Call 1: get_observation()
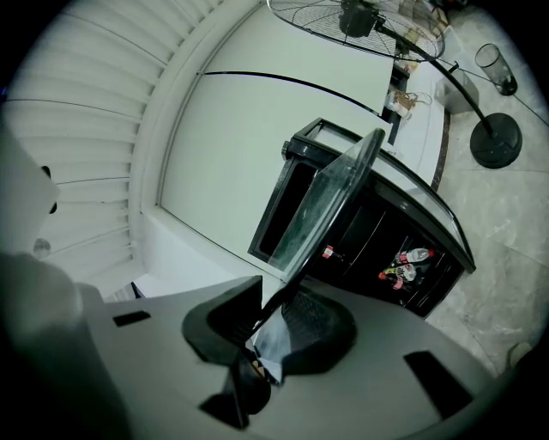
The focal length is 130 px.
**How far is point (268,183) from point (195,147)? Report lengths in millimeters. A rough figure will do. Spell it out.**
nine hundred thirteen millimetres

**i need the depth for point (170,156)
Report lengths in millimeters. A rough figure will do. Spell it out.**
one thousand two hundred sixty-one millimetres

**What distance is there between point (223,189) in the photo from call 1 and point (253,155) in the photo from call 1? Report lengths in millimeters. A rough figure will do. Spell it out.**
four hundred twenty-six millimetres

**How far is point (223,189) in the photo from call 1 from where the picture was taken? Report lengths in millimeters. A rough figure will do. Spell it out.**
one thousand one hundred sixty-five millimetres

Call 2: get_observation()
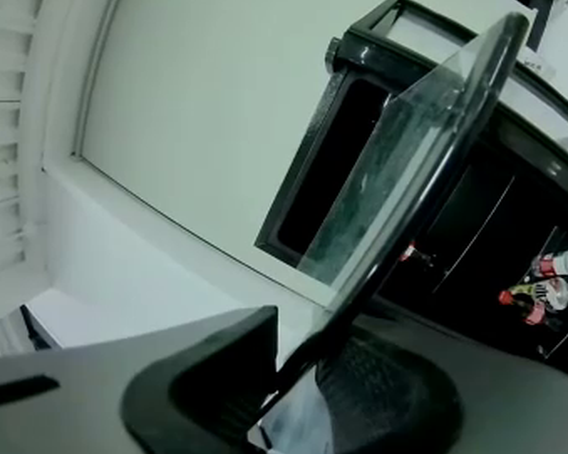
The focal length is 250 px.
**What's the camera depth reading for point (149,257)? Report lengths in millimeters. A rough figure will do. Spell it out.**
one thousand three hundred two millimetres

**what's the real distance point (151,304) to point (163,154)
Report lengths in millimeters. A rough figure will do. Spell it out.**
eight hundred ninety millimetres

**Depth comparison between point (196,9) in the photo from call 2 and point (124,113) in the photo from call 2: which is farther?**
point (124,113) in the photo from call 2

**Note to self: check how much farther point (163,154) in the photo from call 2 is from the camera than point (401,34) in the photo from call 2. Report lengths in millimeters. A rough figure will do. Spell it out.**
nine hundred eight millimetres

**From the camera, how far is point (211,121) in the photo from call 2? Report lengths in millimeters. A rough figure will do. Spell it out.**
one thousand one hundred twenty-three millimetres

